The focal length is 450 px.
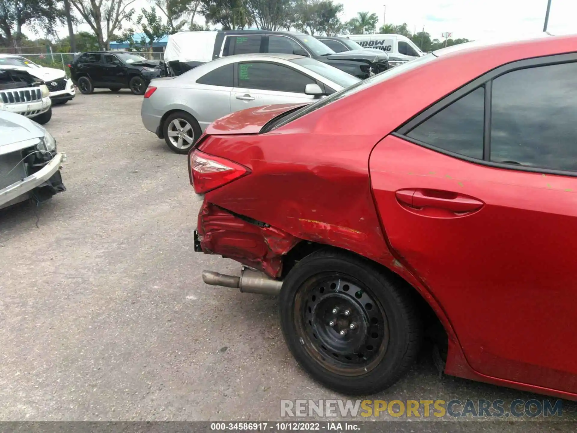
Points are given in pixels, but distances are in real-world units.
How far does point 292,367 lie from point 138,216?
2.88 metres

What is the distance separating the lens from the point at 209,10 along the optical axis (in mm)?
38938

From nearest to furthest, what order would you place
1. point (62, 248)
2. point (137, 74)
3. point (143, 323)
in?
point (143, 323), point (62, 248), point (137, 74)

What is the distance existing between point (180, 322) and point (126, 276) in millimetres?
856

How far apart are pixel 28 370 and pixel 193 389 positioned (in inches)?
39.4

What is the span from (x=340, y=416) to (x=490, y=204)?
128cm

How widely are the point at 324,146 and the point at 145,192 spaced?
12.9ft

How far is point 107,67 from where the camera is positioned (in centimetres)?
1706

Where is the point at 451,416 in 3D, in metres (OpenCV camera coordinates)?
(0.82, 1.00, 2.23)

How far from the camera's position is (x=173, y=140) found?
7.37m

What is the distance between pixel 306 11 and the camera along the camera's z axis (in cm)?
5334

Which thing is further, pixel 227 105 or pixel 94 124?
pixel 94 124

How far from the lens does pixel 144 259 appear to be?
3850 millimetres

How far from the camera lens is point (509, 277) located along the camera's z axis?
180cm

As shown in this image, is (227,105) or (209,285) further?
(227,105)

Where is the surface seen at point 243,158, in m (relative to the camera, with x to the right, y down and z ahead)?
(-0.24, -0.31, 2.38)

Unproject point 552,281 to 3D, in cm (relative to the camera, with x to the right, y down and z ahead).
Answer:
(103, 25, 173)

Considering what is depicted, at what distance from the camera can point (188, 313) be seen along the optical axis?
3096mm

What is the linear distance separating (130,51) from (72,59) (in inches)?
319

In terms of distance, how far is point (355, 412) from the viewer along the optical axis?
227 centimetres

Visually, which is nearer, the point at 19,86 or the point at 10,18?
the point at 19,86

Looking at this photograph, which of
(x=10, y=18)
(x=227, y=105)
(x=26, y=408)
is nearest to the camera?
(x=26, y=408)

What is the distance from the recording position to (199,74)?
7078mm
